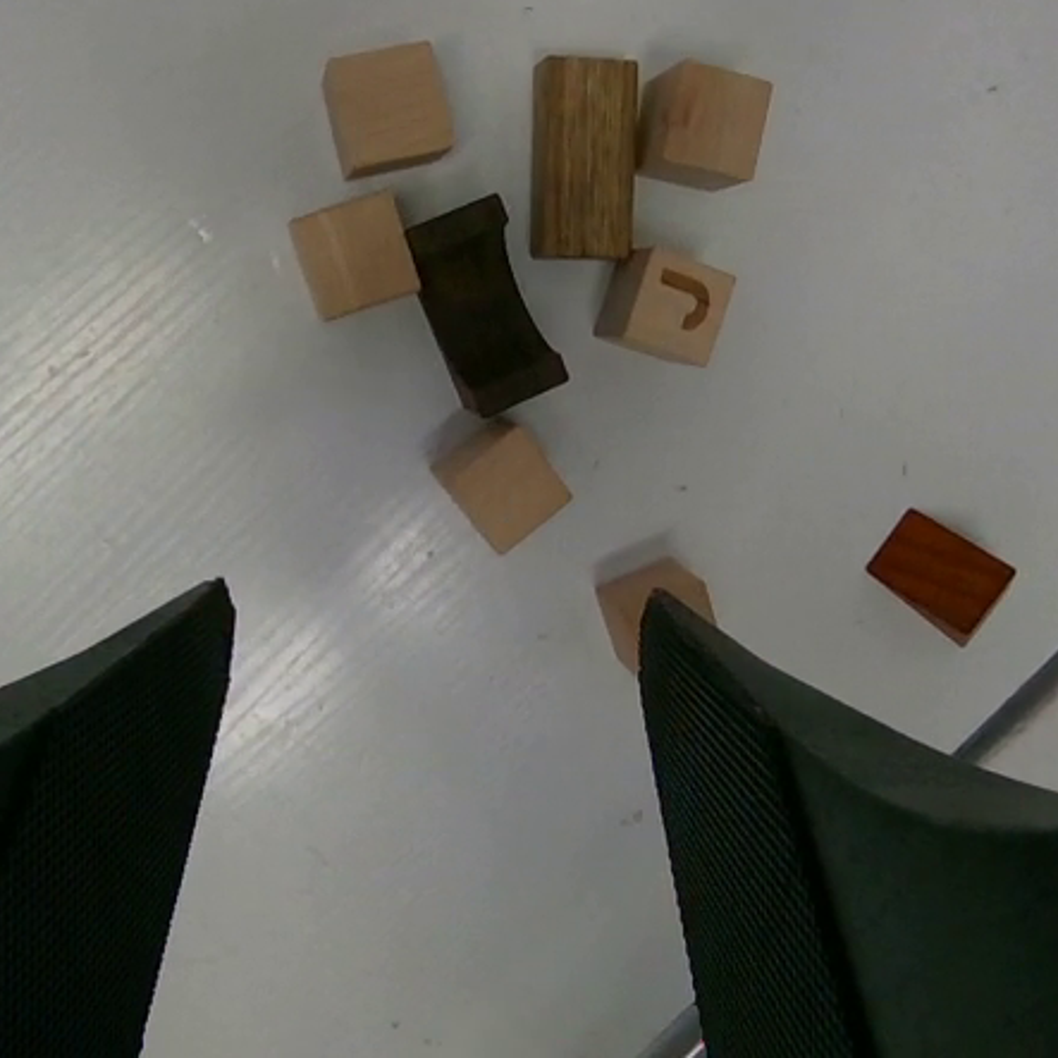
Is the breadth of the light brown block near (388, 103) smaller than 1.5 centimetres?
Nope
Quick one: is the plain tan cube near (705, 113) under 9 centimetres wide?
Yep
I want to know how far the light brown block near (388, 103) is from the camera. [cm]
25.8 centimetres
